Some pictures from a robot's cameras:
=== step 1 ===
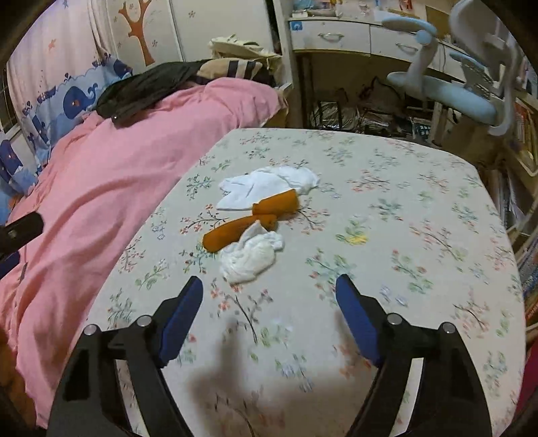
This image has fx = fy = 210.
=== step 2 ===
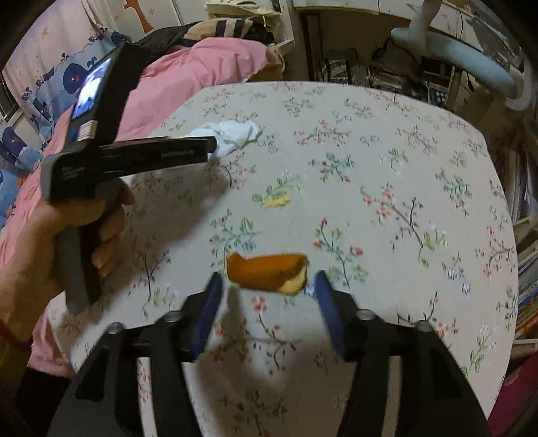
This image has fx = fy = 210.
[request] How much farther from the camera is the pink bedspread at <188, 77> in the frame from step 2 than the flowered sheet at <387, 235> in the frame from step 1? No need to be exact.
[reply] 165 mm.
